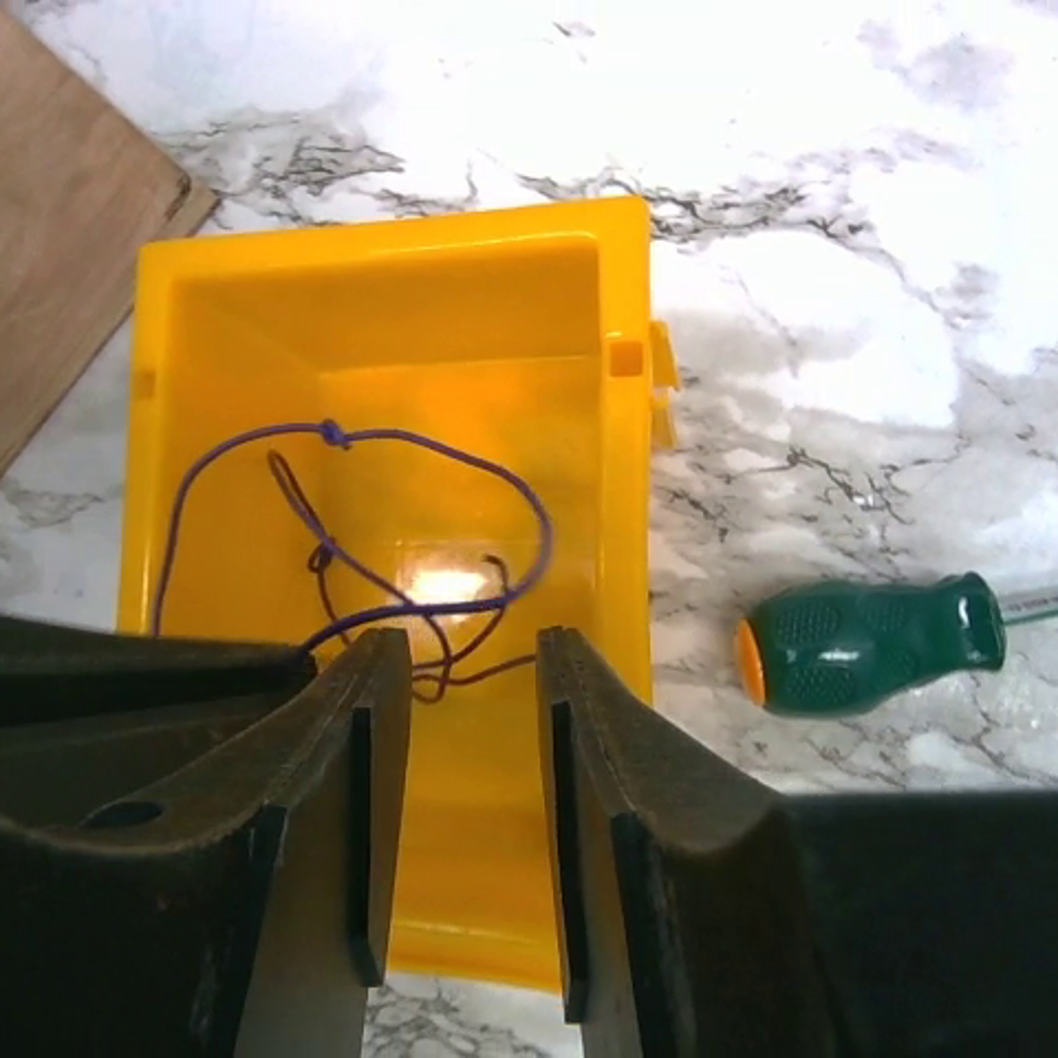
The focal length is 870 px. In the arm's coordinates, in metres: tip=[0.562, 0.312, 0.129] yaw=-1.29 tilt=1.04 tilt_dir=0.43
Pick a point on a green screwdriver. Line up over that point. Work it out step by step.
Green screwdriver: at (825, 649)
Going straight down, the gripper lands at: (572, 654)
Offset right in the picture ≈ 0.066 m
Offset up in the picture ≈ 0.000 m
Picture right, in the arm's axes = (cos(yaw), sin(yaw)) = (cos(-1.29), sin(-1.29)) = (0.277, -0.961)
Picture up, in the arm's axes = (-sin(yaw), cos(yaw)) = (0.961, 0.277)
Move = offset right × picture right + offset up × picture up = 0.066 × (0.277, -0.961) + 0.000 × (0.961, 0.277) = (0.018, -0.063) m
New position = tip + move = (0.562, 0.312) + (0.018, -0.063) = (0.580, 0.249) m
Length of the move = √(0.018² + (-0.063)²) = 0.066 m
Lined up already (within 0.02 m)? 0.066 ≥ 0.02, so no
